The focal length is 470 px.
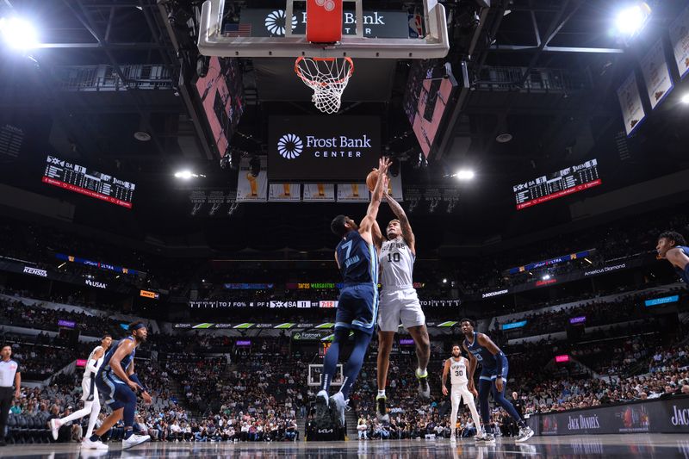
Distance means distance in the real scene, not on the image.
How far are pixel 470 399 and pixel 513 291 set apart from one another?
2566 centimetres

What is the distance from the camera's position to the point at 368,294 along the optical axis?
5090 millimetres

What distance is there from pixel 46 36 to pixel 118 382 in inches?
513

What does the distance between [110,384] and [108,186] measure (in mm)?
19736

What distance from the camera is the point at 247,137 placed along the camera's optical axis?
20125mm

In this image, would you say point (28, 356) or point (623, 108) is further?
point (28, 356)

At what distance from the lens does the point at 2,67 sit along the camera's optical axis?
50.1ft

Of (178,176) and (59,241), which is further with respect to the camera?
(59,241)

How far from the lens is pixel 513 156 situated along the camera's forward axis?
68.8ft

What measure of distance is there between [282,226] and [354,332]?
28995 mm

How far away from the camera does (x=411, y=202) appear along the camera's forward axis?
27.8m

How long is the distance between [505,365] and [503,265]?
29903 millimetres

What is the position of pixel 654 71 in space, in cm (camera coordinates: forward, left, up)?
(1252, -818, 419)

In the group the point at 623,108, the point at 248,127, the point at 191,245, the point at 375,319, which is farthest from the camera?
the point at 191,245

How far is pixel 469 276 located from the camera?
37.9m

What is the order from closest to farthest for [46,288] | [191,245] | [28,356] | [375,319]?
[375,319] < [28,356] < [46,288] < [191,245]

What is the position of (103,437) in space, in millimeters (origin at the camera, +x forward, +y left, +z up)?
(17391, 8831, -7646)

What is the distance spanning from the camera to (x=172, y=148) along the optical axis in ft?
64.8

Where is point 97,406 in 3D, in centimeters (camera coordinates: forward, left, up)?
(925, 481, -346)

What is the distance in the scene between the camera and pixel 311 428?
16.2 m

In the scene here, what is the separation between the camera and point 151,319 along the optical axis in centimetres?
3628

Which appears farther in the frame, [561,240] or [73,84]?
[561,240]

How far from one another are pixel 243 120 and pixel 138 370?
17275 millimetres
